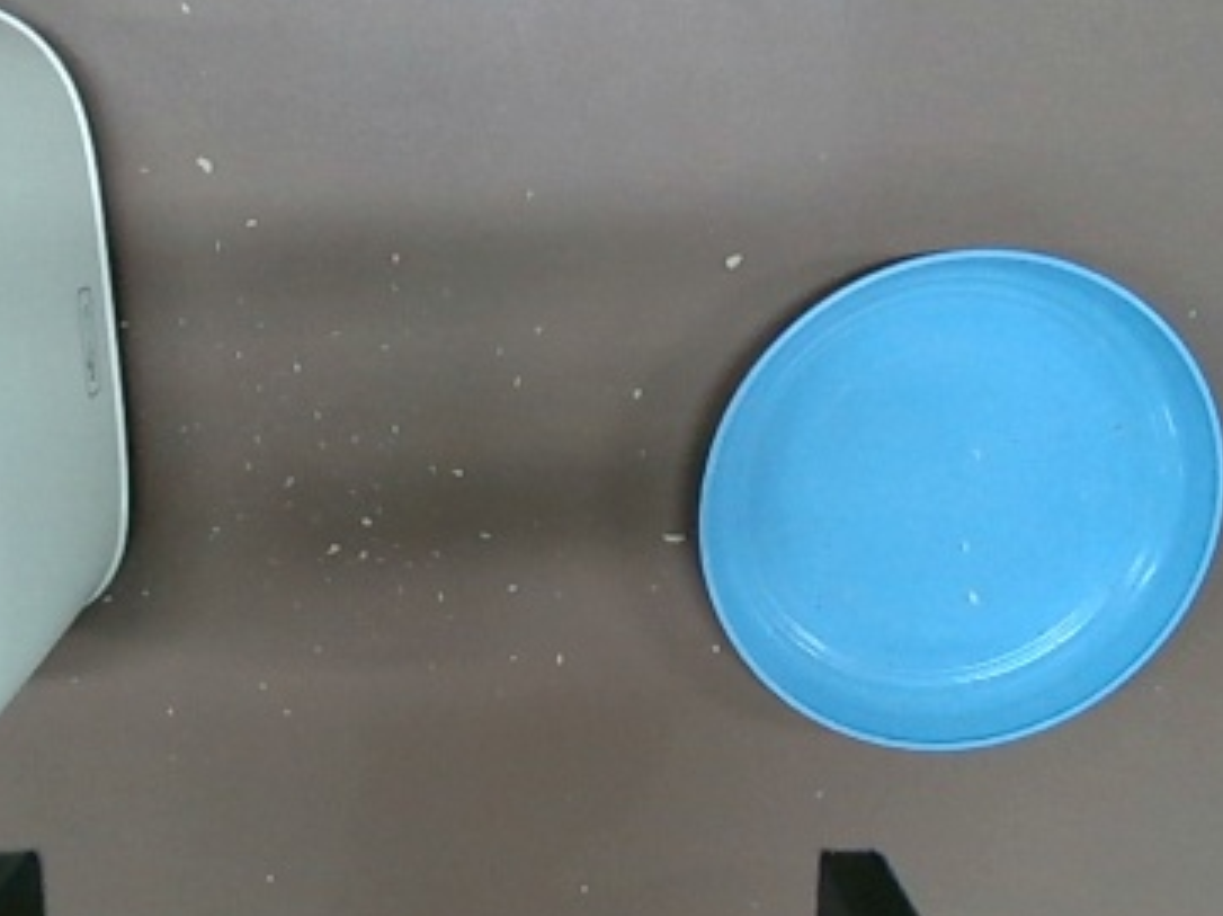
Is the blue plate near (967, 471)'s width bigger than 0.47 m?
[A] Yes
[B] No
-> [B] No
